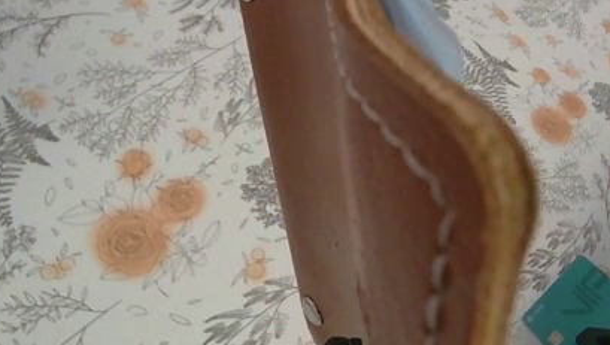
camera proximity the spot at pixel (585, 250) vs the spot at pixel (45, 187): The spot at pixel (45, 187)
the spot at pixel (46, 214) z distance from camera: 16.1 inches
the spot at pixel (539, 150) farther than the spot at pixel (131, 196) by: 4.1 inches
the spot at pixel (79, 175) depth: 16.8 inches
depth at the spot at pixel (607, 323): 17.9 inches
